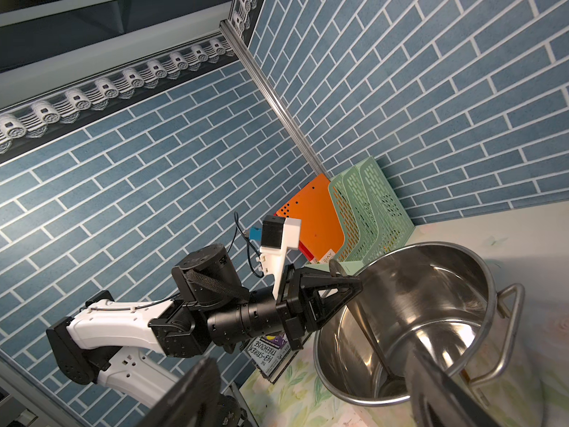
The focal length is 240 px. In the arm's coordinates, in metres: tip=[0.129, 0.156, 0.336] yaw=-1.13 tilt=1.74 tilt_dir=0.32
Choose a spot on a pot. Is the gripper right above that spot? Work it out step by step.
Pot: at (430, 300)
Spot straight below the gripper: below the picture
Error right in the picture ≈ 0.090 m
Error up in the picture ≈ 0.336 m
Picture right, in the arm's axes = (cos(yaw), sin(yaw)) = (cos(-1.13), sin(-1.13)) = (0.427, -0.904)
Picture up, in the arm's axes = (-sin(yaw), cos(yaw)) = (0.904, 0.427)
Move = error right * picture right + error up * picture up = 0.090 * (0.427, -0.904) + 0.336 * (0.904, 0.427) = (0.342, 0.062) m
Goal = tip + move = (0.129, 0.156) + (0.342, 0.062) = (0.471, 0.218) m
Distance to move = sqrt(0.342^2 + 0.062^2) = 0.348 m
Lined up (within 0.02 m)? 0.348 >= 0.02, so no
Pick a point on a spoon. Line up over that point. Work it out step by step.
Spoon: at (337, 270)
Spot straight below the gripper: below the picture
Error right in the picture ≈ -0.005 m
Error up in the picture ≈ 0.224 m
Picture right, in the arm's axes = (cos(yaw), sin(yaw)) = (cos(-1.13), sin(-1.13)) = (0.427, -0.904)
Picture up, in the arm's axes = (-sin(yaw), cos(yaw)) = (0.904, 0.427)
Move = error right * picture right + error up * picture up = -0.005 * (0.427, -0.904) + 0.224 * (0.904, 0.427) = (0.200, 0.100) m
Goal = tip + move = (0.129, 0.156) + (0.200, 0.100) = (0.329, 0.256) m
Distance to move = sqrt(0.200^2 + 0.100^2) = 0.224 m
Lined up before the move (within 0.02 m)? 0.224 >= 0.02, so no
